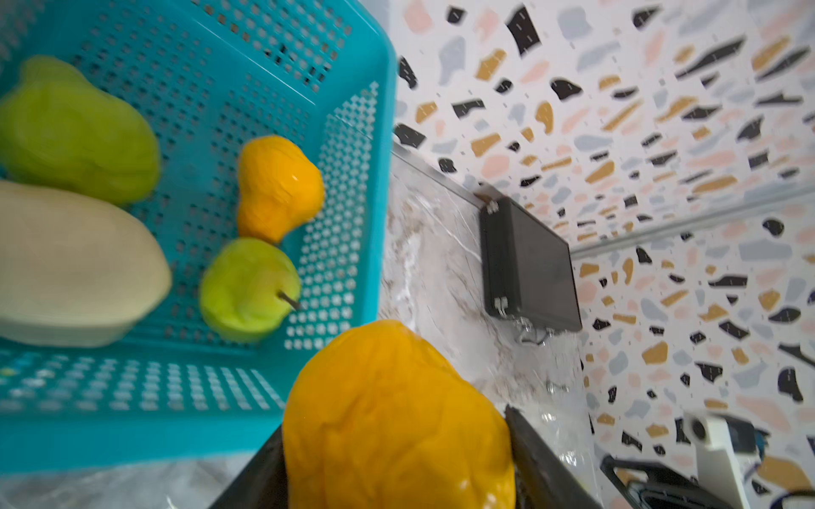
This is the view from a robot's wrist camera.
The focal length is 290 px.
To grasp the green pear at column 247, row 290, what opening width is needed?
Close to 6.6 cm.
In three-dimensional space, how far apart are the orange fruit at column 277, row 190 and the green pear at column 247, row 290?
Close to 8.3 cm.
What is the depth value of the orange fruit?
That's 23.1 cm.
Using depth, how far is the basket at column 383, row 131 from the yellow pear at column 397, row 419?
~24.0 cm
Depth-wise, which is further back, the basket or the green pear at column 247, row 290?
The basket sits farther back.
